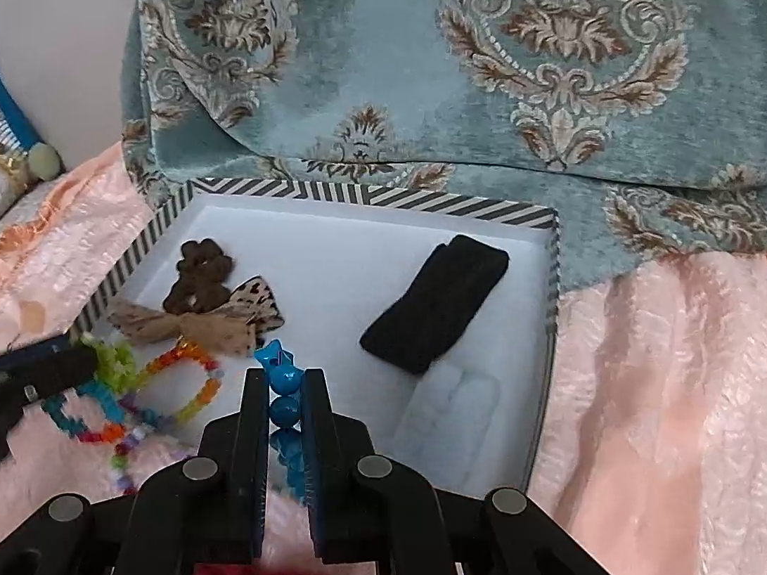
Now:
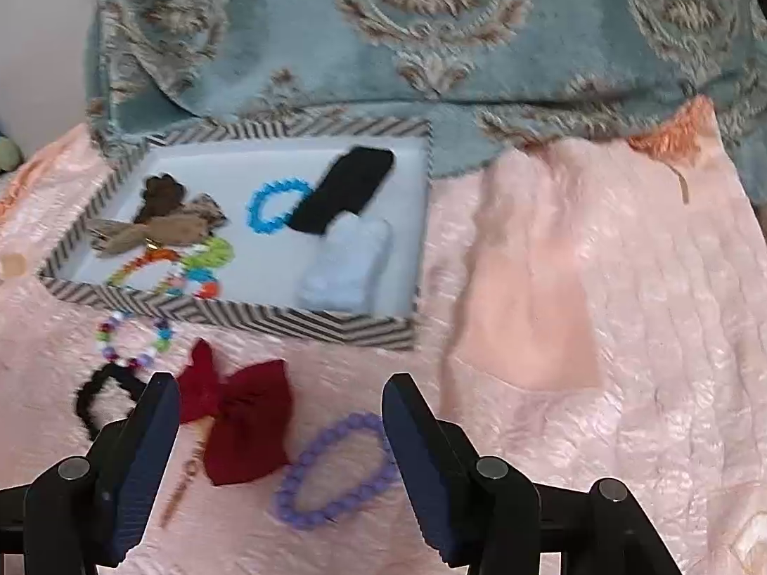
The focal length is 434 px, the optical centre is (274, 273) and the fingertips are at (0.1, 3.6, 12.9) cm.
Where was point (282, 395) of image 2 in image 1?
out of view
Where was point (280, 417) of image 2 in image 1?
out of view
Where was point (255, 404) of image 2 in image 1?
out of view
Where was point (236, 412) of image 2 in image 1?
out of view
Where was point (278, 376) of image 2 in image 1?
out of view
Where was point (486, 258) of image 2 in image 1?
[605, 429]
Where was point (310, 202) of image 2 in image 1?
[393, 314]
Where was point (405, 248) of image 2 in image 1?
[510, 405]
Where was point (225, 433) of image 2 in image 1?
out of view
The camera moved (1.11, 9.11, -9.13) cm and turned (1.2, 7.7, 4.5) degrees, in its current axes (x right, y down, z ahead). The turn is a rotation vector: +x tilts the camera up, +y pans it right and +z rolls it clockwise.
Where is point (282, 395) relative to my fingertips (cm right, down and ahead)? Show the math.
Match in image 1: out of view, so can't triangulate
Estimated depth ≈ 24.2 cm
Right of the camera ≈ 0.4 cm
Down from the camera ≈ 7.0 cm
From the fingertips = (right, down, depth) - fingertips = (0.4, 7.0, 24.2) - (0.1, 3.6, 12.9) = (0.3, 3.4, 11.3) cm
Is that point where the fingertips would close? no
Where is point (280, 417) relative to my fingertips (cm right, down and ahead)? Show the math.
Match in image 1: out of view, so can't triangulate
Estimated depth ≈ 23.7 cm
Right of the camera ≈ 0.3 cm
Down from the camera ≈ 8.2 cm
From the fingertips = (right, down, depth) - fingertips = (0.3, 8.2, 23.7) - (0.1, 3.6, 12.9) = (0.2, 4.6, 10.8) cm
Is that point where the fingertips would close? no
